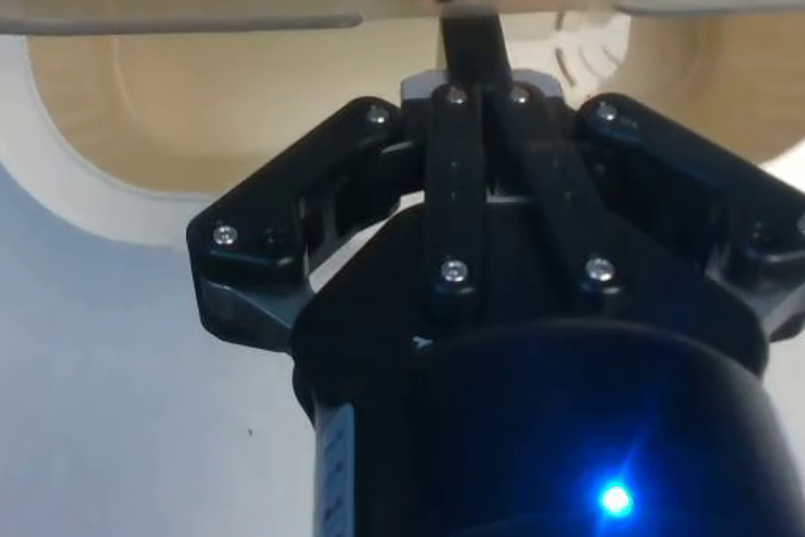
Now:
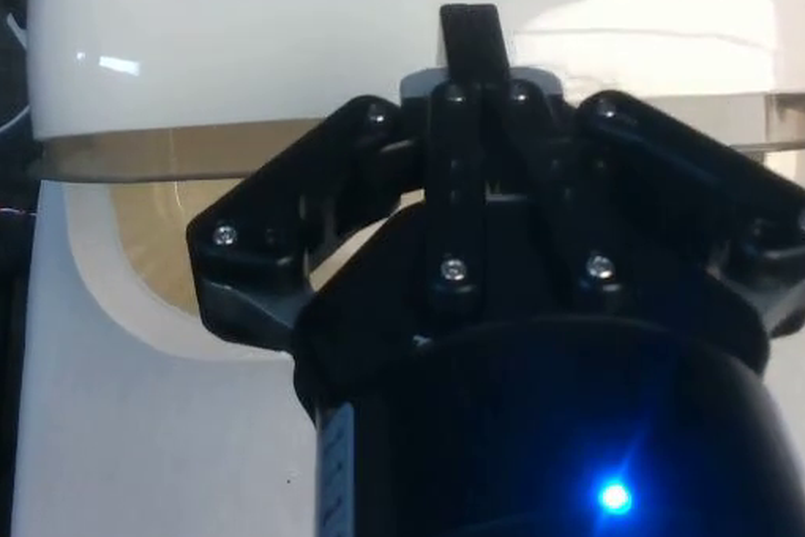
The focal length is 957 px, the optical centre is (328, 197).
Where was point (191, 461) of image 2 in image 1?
[132, 407]
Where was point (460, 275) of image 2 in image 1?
moved
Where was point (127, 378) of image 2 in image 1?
[54, 304]
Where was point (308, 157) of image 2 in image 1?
moved
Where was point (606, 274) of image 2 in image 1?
moved
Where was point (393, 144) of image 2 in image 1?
moved
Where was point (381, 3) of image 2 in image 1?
out of view
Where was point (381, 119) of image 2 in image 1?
moved
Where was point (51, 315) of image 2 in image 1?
out of view
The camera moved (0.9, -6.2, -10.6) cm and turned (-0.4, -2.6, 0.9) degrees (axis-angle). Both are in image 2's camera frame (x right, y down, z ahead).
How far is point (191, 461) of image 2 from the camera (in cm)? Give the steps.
In image 1: (132, 407)
Lens distortion: small
Corrected for the turn = (132, 407) rotated by (0.4, 2.6, -0.9) degrees = (180, 401)
Disparity in y = 401 - 461 = -60 px
Pixels from centre = 401 - 197 = 204 px
Depth = (focal length * move down - pixels from centre * move ahead) / disparity = (957 * (-6.2) - 204 * (-10.6)) / (-60) = (-5933.4 - (-2162.4)) / (-60) = -3771 / (-60) = 62.9 cm
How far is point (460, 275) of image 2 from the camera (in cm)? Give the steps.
In image 1: it moved, so can't triangulate
Depth ≈ 13.5 cm
